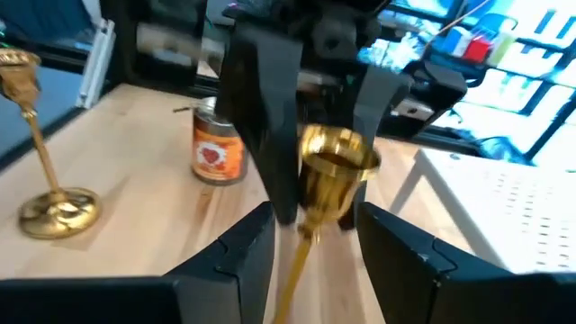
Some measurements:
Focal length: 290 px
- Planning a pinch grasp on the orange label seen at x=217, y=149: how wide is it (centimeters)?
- approximately 6.1 cm
